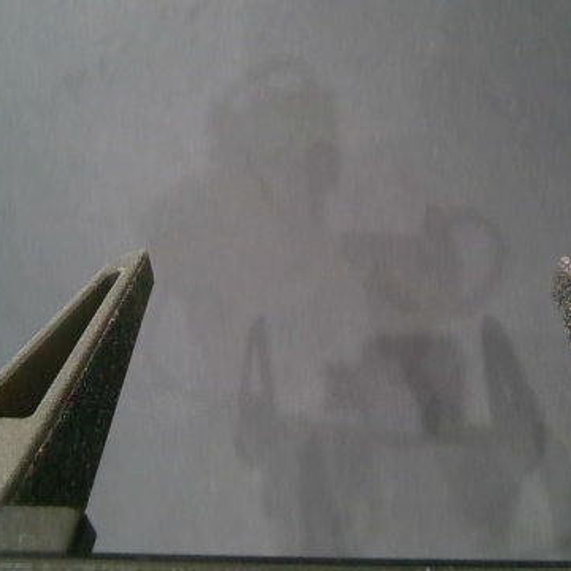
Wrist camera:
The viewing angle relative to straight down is 11 deg.
